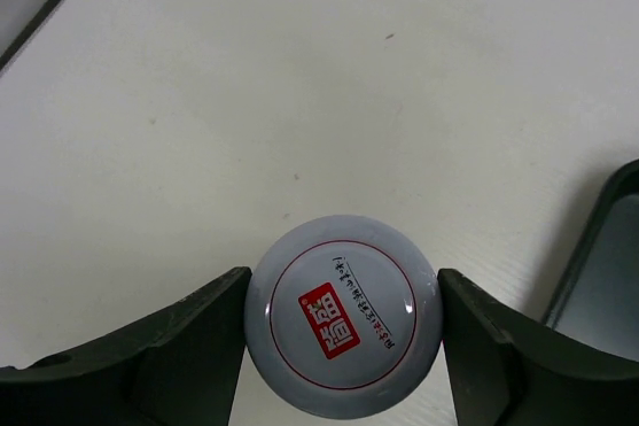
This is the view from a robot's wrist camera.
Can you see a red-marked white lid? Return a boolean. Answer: True
